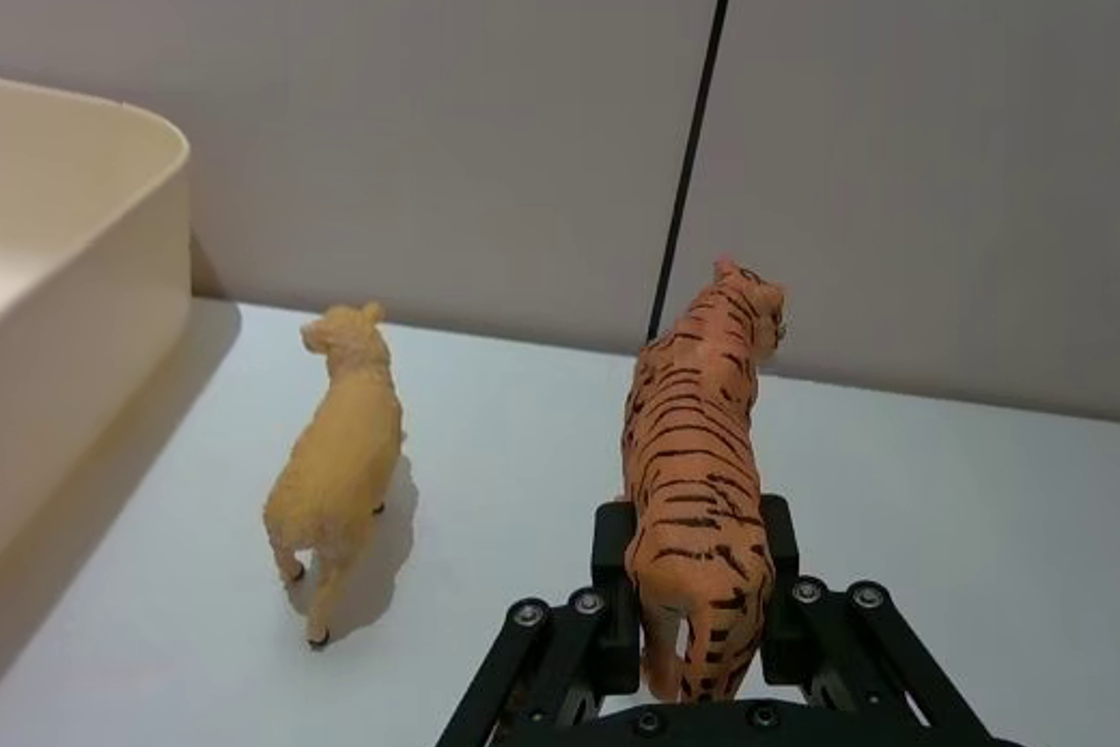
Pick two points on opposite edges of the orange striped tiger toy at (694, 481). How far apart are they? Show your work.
Real span ≈ 2.6 cm
Edges: (624, 479), (761, 484)
Span in pixels = √((761 − 624)² + (484 − 479)²) = 137 px
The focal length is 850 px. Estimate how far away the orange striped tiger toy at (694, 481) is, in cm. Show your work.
Depth = focal length × real span ÷ span in pixels = 850 × 2.6 ÷ 137 = 16.1 cm
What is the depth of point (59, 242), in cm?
34.6
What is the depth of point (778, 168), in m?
0.38
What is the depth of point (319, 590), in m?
0.24
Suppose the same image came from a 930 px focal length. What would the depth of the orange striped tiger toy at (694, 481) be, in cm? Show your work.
Depth = focal length × real span ÷ span in pixels = 930 × 2.6 ÷ 137 = 17.6 cm
